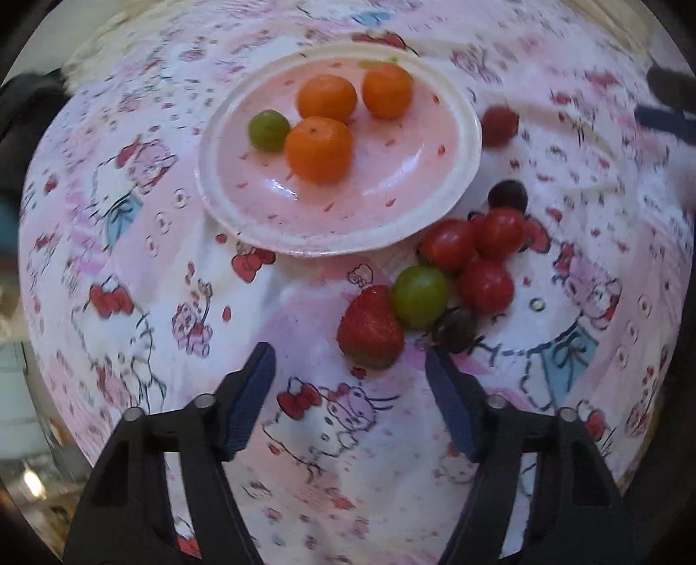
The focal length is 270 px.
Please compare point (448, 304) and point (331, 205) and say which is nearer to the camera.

point (448, 304)

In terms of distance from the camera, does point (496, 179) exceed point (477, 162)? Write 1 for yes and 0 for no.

1

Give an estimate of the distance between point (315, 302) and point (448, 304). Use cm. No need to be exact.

7 cm

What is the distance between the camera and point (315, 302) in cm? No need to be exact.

15 cm

